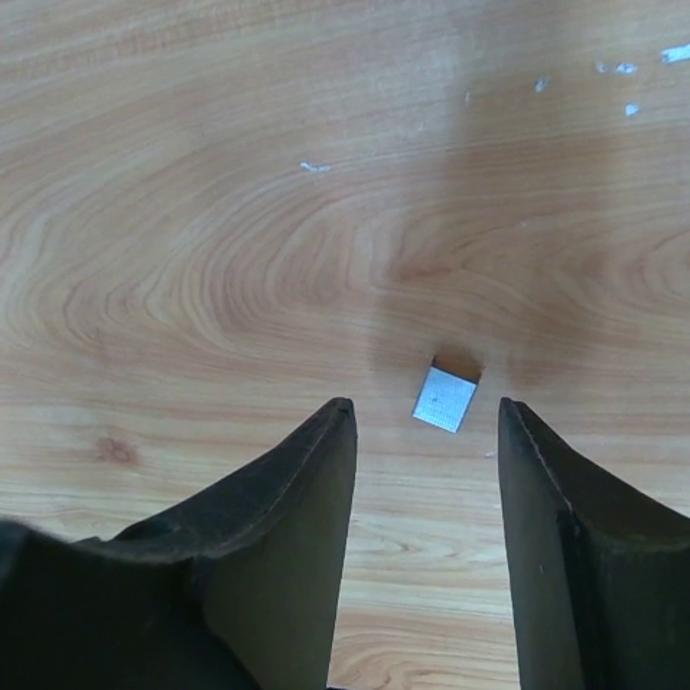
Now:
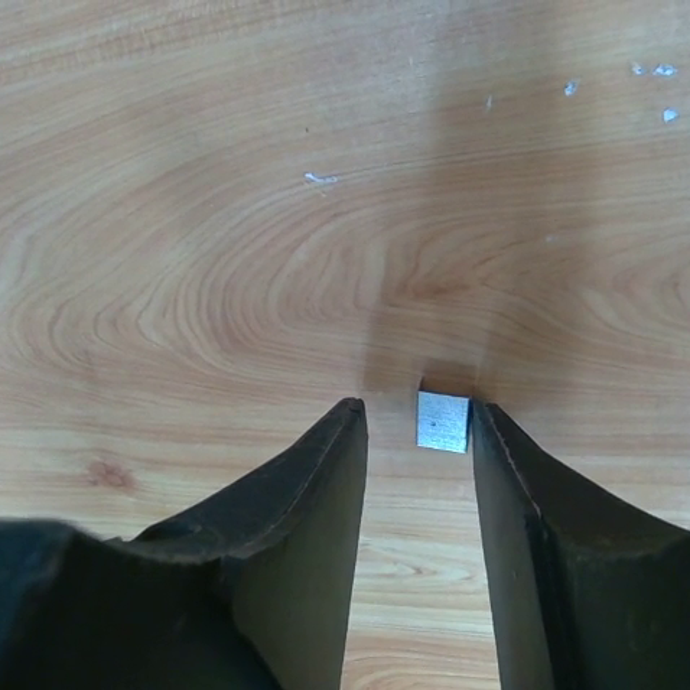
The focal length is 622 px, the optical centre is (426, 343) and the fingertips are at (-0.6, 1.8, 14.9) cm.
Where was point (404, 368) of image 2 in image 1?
[393, 348]
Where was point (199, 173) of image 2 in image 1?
[205, 162]
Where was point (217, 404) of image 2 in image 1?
[219, 382]
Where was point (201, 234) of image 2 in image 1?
[205, 219]
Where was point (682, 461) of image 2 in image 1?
[652, 439]
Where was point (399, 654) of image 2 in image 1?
[387, 632]
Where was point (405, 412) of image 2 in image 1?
[394, 390]
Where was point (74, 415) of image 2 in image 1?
[84, 391]
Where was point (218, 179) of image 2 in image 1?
[222, 168]
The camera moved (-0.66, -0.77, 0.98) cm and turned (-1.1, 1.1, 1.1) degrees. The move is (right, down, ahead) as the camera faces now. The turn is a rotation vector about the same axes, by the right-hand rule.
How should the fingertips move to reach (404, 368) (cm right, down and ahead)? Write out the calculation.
In image 1: (393, 348)
Lens distortion: small
With the camera's turn undone = (393, 348) rotated by (1.1, -1.1, -1.1) degrees = (381, 337)
Parallax in y = 337 - 368 = -31 px
Pixels from centre = 337 - 343 = -6 px
Depth = (focal length * move down - pixels from centre * move ahead) / parallax = (622 * (-0.77) - (-6) * 0.98) / (-31) = (-478.94 - (-5.88)) / (-31) = -473.06 / (-31) = 15.3 cm
Right of the camera = (x - centre x) * depth / focal length = (404 - 426) * 15.3 / 622 = -0.5 cm
Down from the camera = (y - centre y) * depth / focal length = (368 - 343) * 15.3 / 622 = 0.6 cm
From the fingertips = (right, down, depth) - fingertips = (-0.5, 0.6, 15.3) - (-0.6, 1.8, 14.9) = (0.1, -1.2, 0.4) cm
Is that point where the fingertips would close? maybe
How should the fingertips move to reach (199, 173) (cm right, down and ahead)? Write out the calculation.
In image 1: (205, 162)
Lens distortion: small
With the camera's turn undone = (205, 162) rotated by (1.1, -1.1, -1.1) degrees = (187, 152)
Parallax in y = 152 - 173 = -21 px
Pixels from centre = 152 - 343 = -191 px
Depth = (focal length * move down - pixels from centre * move ahead) / parallax = (622 * (-0.77) - (-191) * 0.98) / (-21) = (-478.94 - (-187.18)) / (-21) = -291.76 / (-21) = 13.9 cm
Right of the camera = (x - centre x) * depth / focal length = (199 - 426) * 13.9 / 622 = -5.1 cm
Down from the camera = (y - centre y) * depth / focal length = (173 - 343) * 13.9 / 622 = -3.8 cm
From the fingertips = (right, down, depth) - fingertips = (-5.1, -3.8, 13.9) - (-0.6, 1.8, 14.9) = (-4.5, -5.6, -1.0) cm
Is that point where the fingertips would close? no
